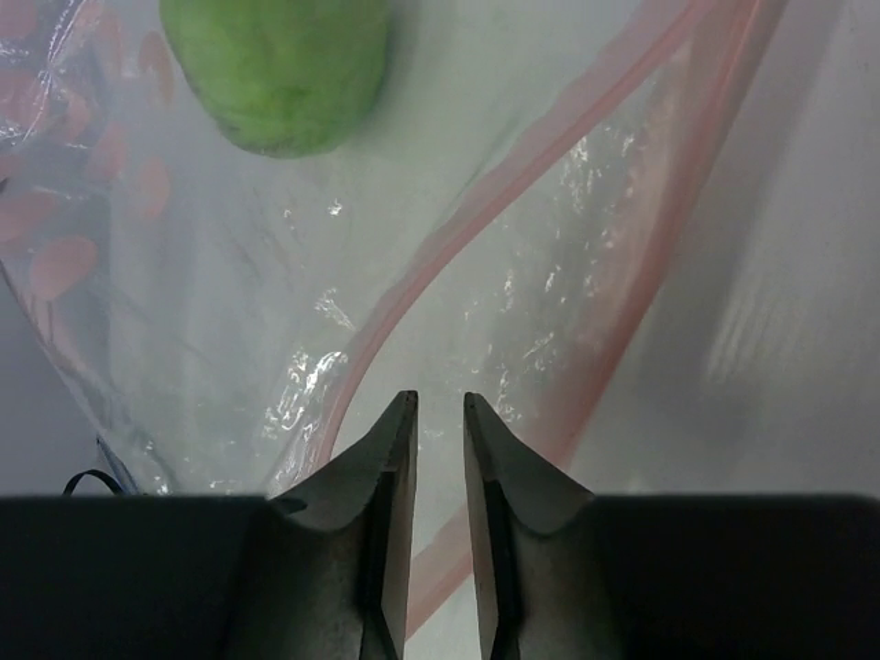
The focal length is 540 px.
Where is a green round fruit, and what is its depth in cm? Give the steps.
Position in the image: (282, 69)
Edge pixels: (187, 79), (382, 79)
Apparent size = 382 - 187 = 195 px
Actual size ≈ 6.4 cm
Distance from the camera = focal length * actual size / apparent size = 540 * 6.4 / 195 = 17.7 cm
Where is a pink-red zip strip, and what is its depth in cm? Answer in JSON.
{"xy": [550, 151], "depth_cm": 15.2}
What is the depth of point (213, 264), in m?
0.32
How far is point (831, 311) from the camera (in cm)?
10.7
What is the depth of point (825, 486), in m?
0.11
